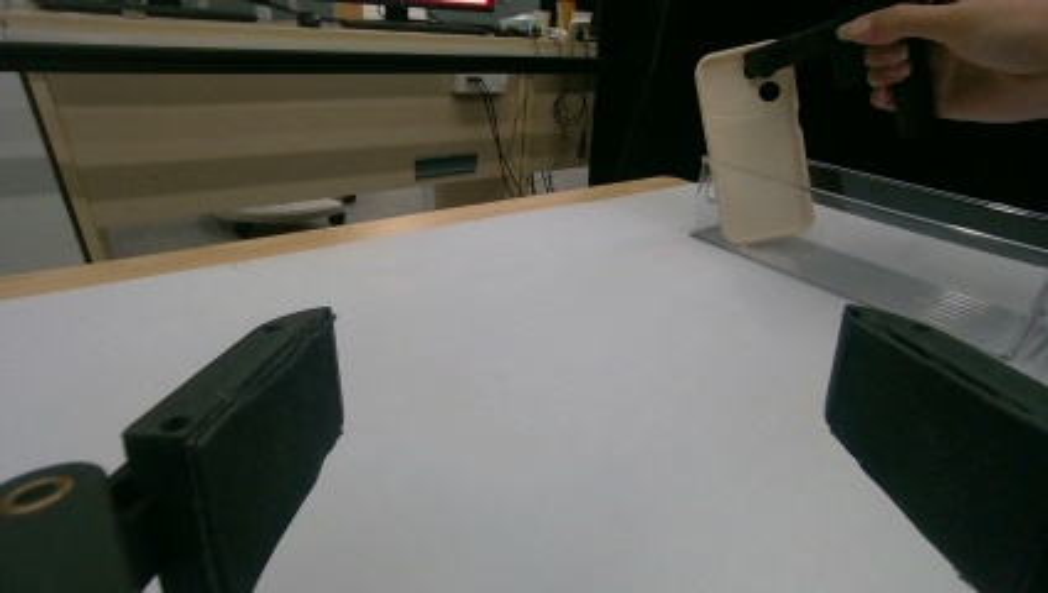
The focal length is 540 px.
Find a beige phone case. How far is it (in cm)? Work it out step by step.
Pixel: (755, 139)
Opposite edges: (740, 49), (771, 239)
Apparent size = √((771 − 740)² + (239 − 49)²) = 193 px
True size ≈ 17.2 cm
Distance from the camera = focal length × true size ÷ apparent size = 540 × 17.2 ÷ 193 = 48.1 cm
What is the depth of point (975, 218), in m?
0.394
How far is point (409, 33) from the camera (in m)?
1.386
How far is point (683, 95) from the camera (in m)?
1.323
